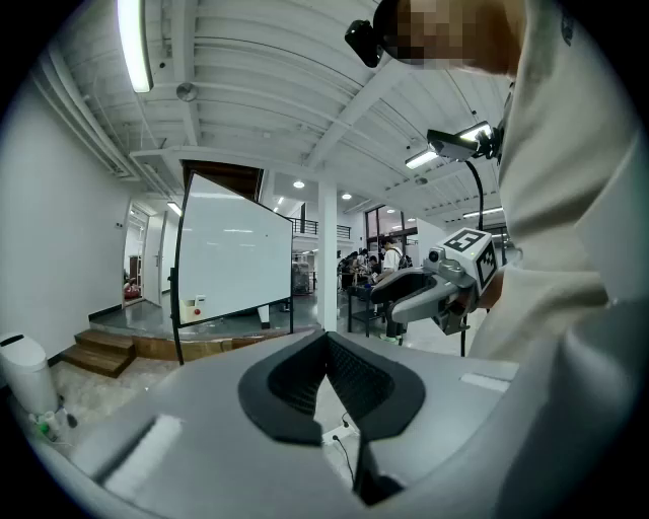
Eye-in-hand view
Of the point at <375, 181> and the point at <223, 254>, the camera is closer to the point at <223, 254>.
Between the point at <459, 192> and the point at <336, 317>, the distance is 392 cm.
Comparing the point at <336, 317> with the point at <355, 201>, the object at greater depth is the point at <355, 201>.
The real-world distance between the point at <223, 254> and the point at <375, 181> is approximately 304 cm.
